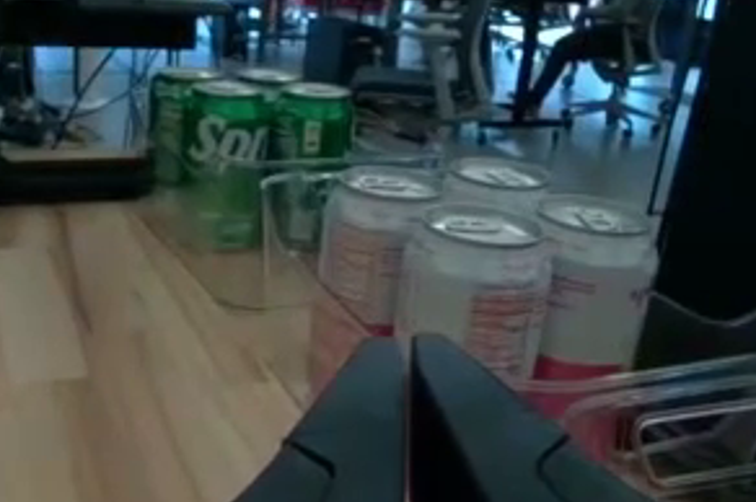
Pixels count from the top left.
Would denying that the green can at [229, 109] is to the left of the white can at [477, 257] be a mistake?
yes
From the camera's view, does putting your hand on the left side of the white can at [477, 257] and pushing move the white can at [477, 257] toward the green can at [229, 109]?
no
